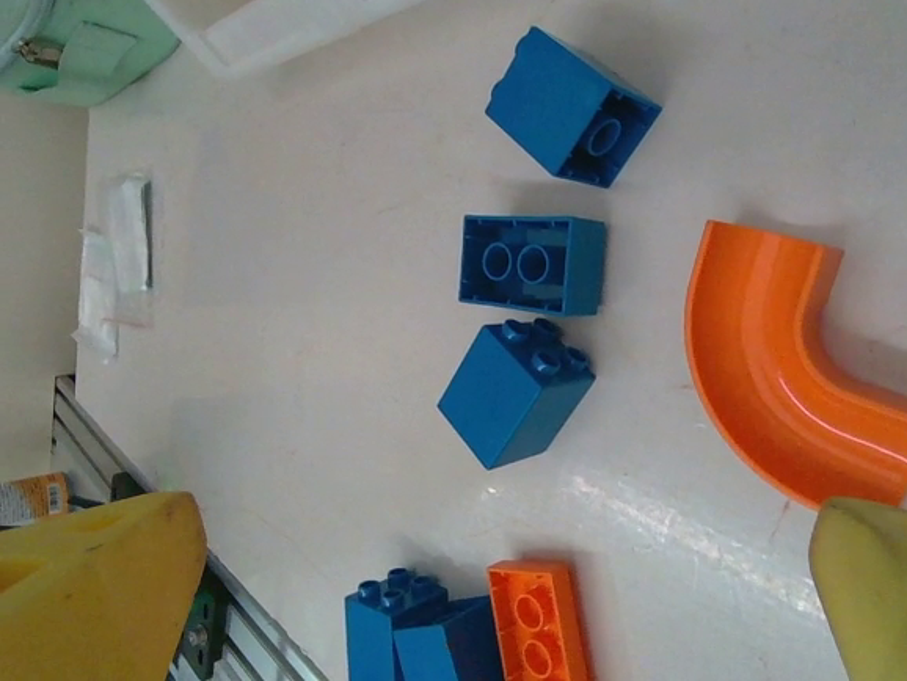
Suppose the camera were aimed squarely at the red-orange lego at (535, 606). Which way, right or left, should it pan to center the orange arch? right
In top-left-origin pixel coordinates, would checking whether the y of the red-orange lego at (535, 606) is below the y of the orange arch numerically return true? no
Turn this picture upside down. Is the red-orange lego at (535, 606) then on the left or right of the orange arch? right
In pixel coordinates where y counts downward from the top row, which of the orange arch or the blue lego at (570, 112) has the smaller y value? the blue lego
